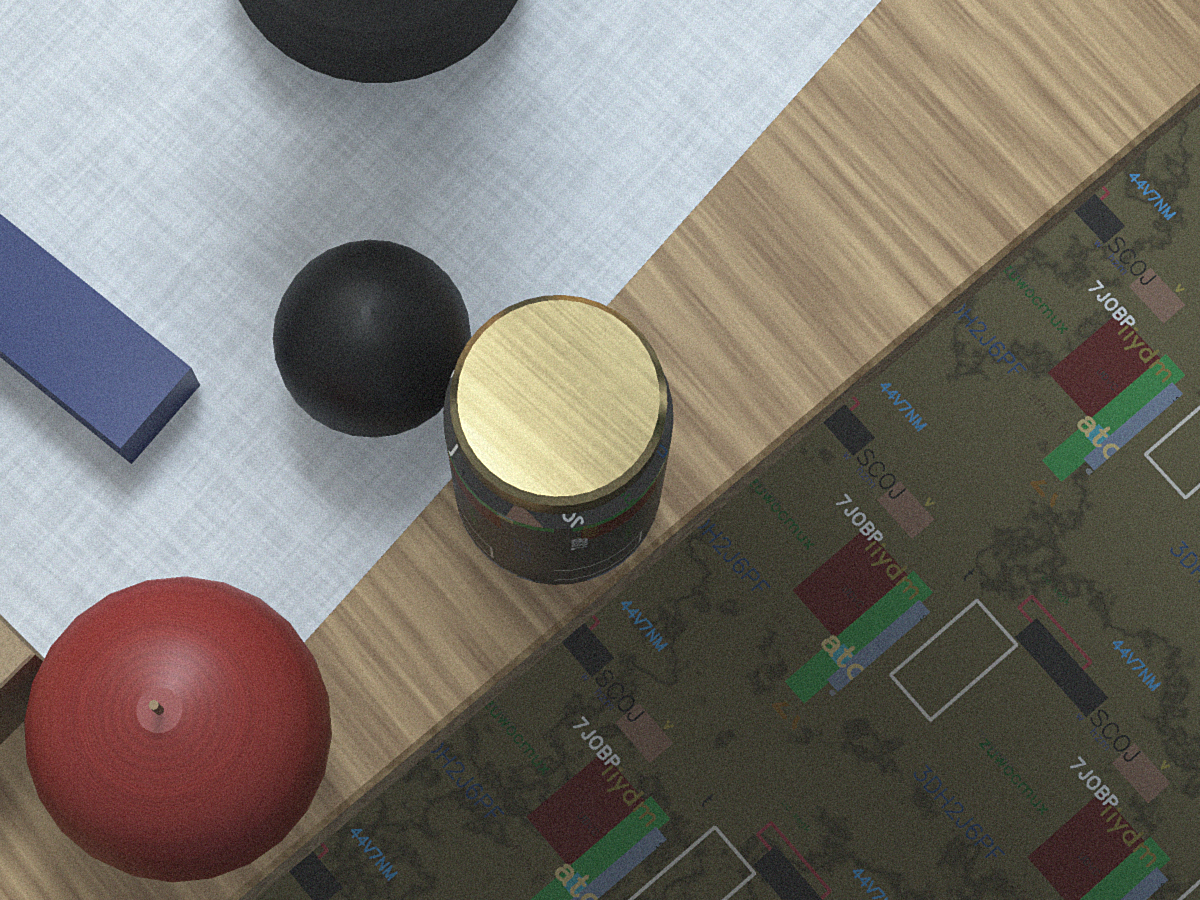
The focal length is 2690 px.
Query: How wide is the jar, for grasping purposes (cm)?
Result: 5.9
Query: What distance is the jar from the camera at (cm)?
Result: 68.3
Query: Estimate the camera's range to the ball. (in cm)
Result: 74.3
